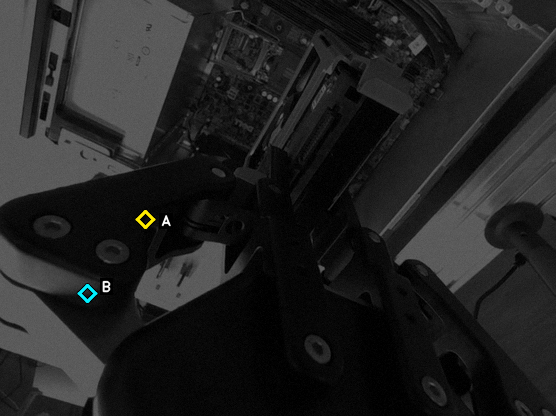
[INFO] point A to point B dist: 1 inch
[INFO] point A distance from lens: 3 inches
